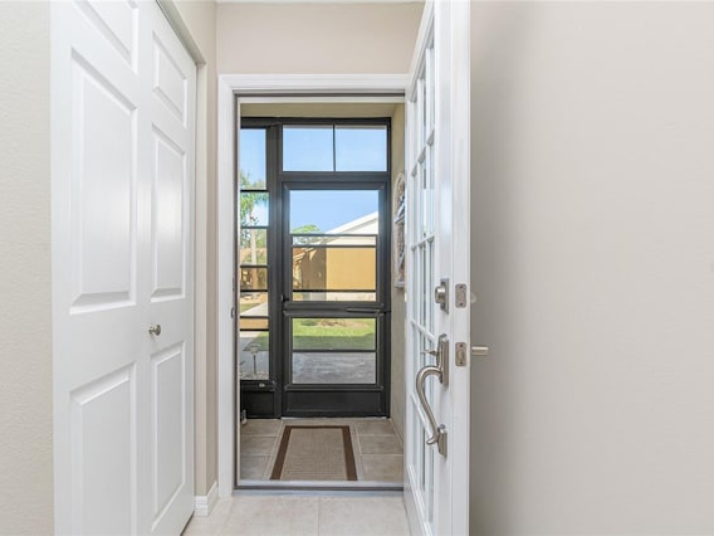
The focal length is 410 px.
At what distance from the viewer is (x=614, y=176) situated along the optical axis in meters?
0.63

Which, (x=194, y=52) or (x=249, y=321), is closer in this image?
(x=194, y=52)

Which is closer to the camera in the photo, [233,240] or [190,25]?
[190,25]

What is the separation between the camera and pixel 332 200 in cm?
333

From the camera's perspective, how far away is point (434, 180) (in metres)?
1.20

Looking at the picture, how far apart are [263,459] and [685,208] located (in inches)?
101

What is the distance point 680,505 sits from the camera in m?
0.51

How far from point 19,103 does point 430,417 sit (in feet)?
3.50

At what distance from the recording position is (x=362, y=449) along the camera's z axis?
2.66 metres

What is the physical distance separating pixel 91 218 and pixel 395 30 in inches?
66.1

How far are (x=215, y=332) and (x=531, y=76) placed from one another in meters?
1.70

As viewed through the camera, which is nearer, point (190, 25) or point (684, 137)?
point (684, 137)

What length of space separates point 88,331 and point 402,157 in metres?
2.25

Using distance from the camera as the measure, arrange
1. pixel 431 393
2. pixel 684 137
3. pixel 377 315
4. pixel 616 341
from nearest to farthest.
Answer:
pixel 684 137 < pixel 616 341 < pixel 431 393 < pixel 377 315

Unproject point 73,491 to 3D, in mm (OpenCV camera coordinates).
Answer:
(-684, 538, 982)

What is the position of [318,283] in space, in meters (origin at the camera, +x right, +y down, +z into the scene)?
(-0.31, 0.13, 3.35)

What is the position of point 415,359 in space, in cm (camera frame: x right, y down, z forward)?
(24, 38, 171)

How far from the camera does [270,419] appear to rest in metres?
3.25

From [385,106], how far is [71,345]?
2.80 meters

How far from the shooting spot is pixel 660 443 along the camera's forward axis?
21.3 inches

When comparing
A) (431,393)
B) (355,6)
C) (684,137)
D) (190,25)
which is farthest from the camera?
(355,6)

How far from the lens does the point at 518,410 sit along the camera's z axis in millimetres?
977

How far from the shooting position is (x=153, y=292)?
4.69 feet
